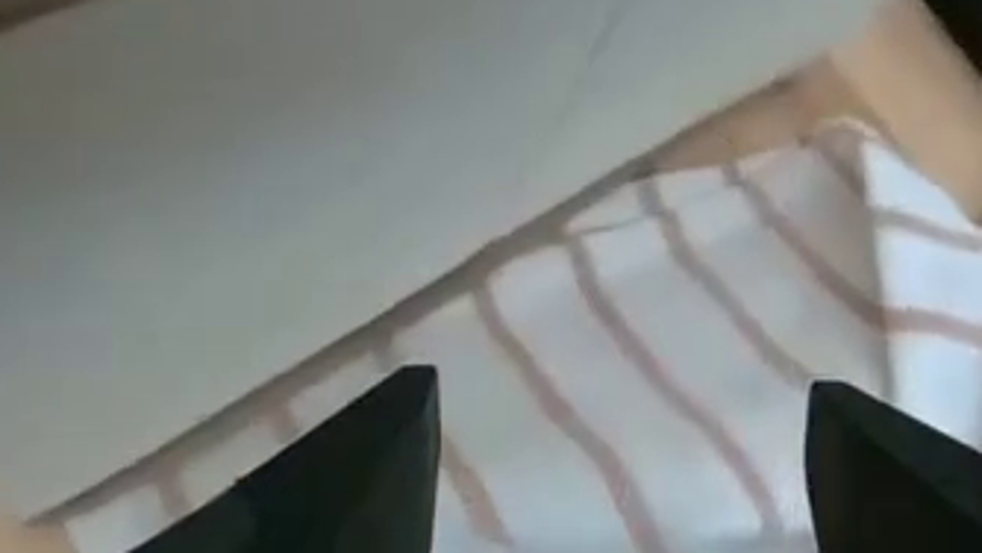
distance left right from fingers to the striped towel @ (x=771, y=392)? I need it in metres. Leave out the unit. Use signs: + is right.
0.055
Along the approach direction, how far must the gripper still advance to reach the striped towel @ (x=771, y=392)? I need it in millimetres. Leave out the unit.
143
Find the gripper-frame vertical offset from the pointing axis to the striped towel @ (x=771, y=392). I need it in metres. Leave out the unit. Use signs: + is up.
-0.078
